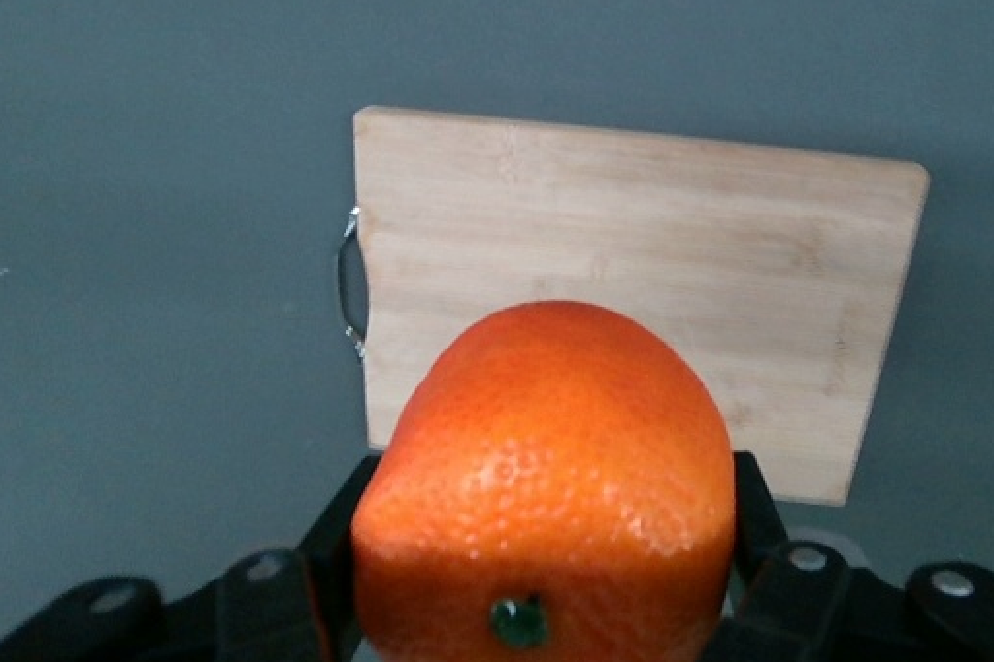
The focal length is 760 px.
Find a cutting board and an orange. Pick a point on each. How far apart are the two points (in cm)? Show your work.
Cutting board: at (760, 255), depth ≈ 44.7 cm
Orange: at (544, 527), depth ≈ 11.2 cm
Gap in the image plane ≈ 10.5 cm
Depth gap = 44.7 − 11.2 = 33.5 cm
Total distance = √(gap in the image plane² + depth gap²) = √(10.5² + 33.5²) = 35.1 cm
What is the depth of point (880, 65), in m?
0.416
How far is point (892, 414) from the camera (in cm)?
49.5
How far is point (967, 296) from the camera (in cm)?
46.1
